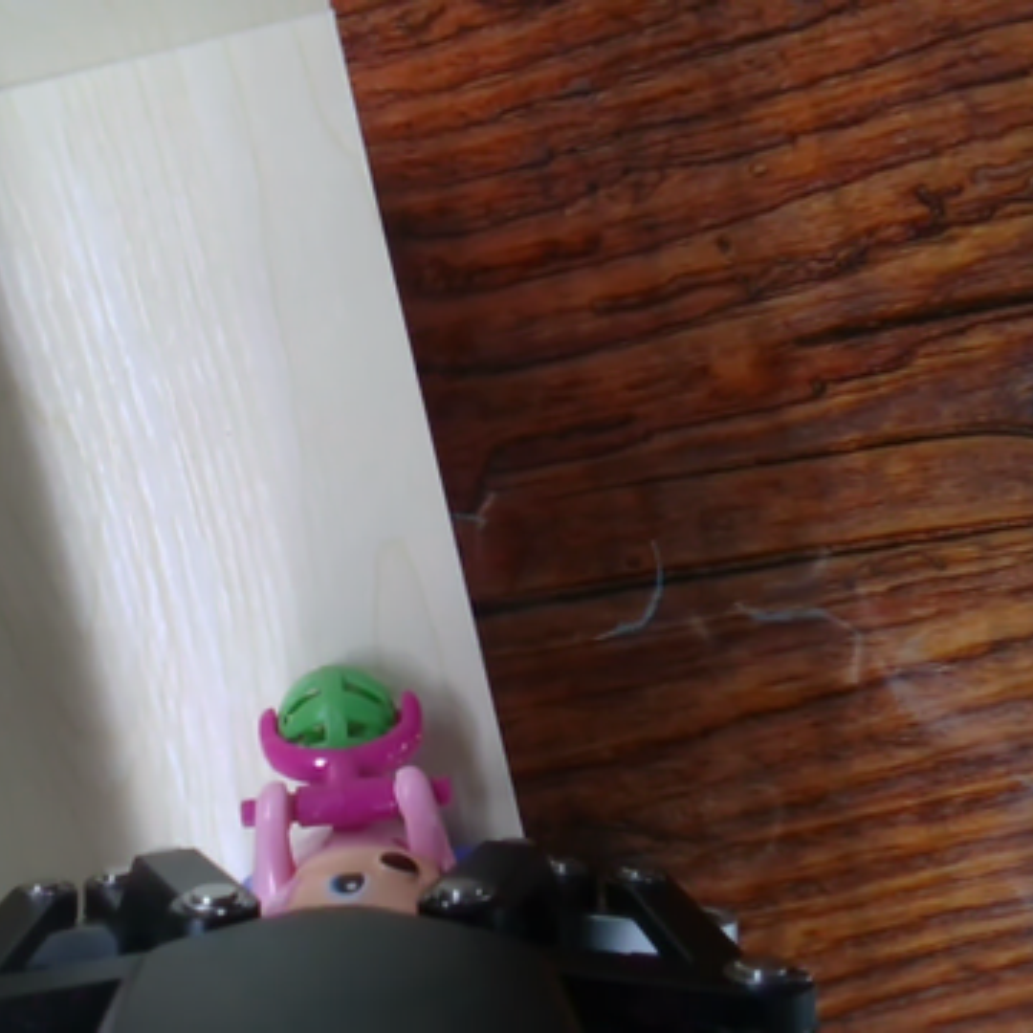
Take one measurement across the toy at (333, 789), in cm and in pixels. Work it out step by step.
True size ≈ 3.9 cm
Edges: (261, 791), (448, 787)
Apparent size = sqrt((448 - 261)^2 + (791 - 787)^2) = 187 px
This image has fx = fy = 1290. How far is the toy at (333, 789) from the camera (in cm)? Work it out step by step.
Distance = focal length * true size / apparent size = 1290 * 3.9 / 187 = 26.9 cm
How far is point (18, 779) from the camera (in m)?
0.31
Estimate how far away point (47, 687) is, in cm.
30.5
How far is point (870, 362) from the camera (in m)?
0.56
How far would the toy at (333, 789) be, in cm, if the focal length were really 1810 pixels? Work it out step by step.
Distance = focal length * true size / apparent size = 1810 * 3.9 / 187 = 37.7 cm
